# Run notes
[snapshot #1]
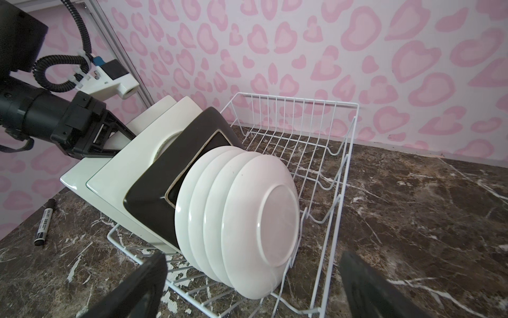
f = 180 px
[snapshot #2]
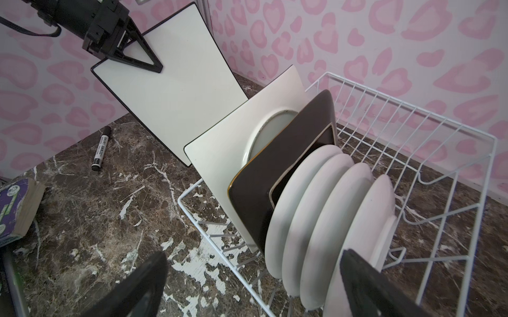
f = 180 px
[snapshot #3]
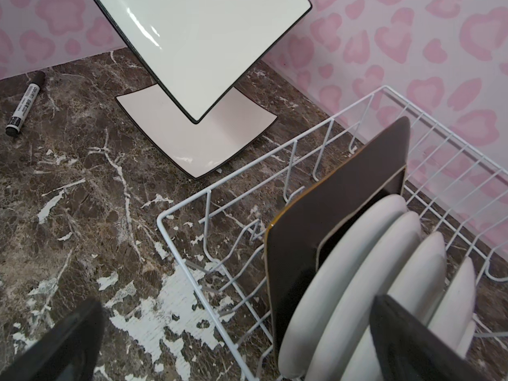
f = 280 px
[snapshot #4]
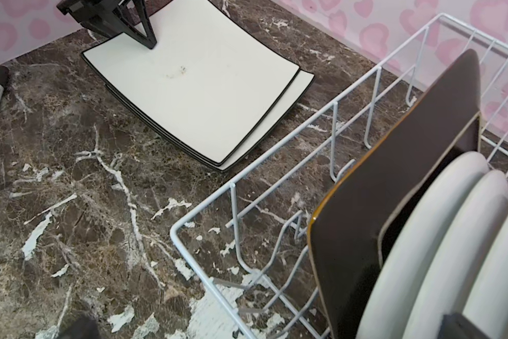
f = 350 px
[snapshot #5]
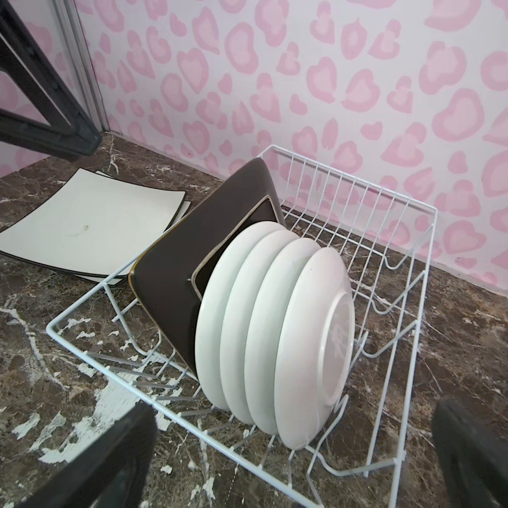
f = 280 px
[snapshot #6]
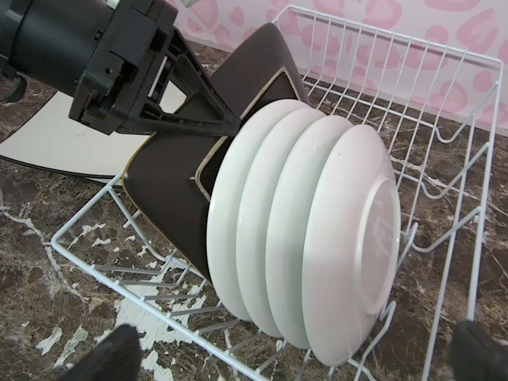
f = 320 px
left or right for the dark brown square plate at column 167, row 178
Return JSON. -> {"answer": "left"}
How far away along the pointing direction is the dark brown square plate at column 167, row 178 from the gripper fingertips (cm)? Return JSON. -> {"answer_cm": 12.4}
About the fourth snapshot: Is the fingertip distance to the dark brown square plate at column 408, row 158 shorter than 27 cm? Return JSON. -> {"answer": true}
